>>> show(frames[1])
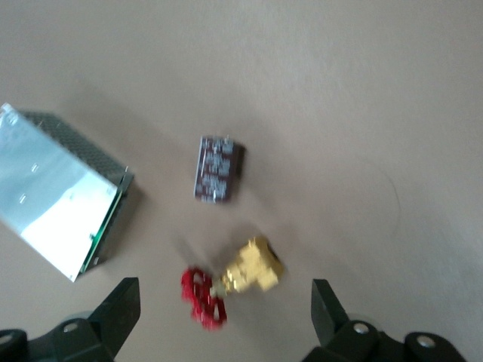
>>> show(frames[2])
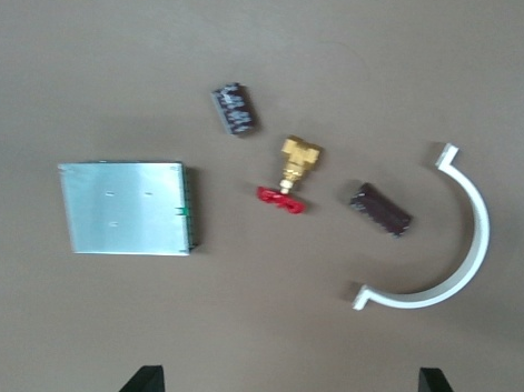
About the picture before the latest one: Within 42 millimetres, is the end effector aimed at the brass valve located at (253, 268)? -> yes
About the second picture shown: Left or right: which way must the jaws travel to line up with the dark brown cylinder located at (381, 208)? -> right
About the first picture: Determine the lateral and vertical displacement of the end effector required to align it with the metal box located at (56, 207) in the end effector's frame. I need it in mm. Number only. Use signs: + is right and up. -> (-147, 35)
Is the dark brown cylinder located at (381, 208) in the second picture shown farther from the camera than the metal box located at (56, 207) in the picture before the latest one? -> yes
